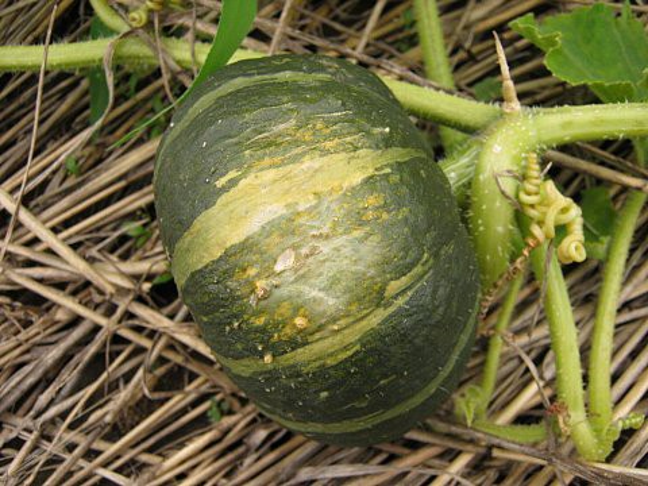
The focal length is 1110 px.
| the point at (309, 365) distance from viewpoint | 455 mm |
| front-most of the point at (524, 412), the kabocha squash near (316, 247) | the kabocha squash near (316, 247) |
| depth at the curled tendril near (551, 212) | 483 mm |
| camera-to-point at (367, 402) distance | 469 mm |
